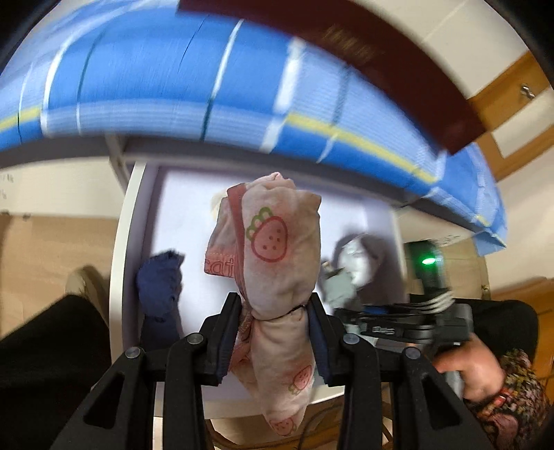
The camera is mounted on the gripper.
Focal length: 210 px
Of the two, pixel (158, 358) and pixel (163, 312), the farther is pixel (163, 312).
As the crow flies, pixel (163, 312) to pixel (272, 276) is 0.210 metres.
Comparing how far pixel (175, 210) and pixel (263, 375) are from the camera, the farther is pixel (175, 210).
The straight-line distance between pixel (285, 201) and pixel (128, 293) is 0.228 metres.
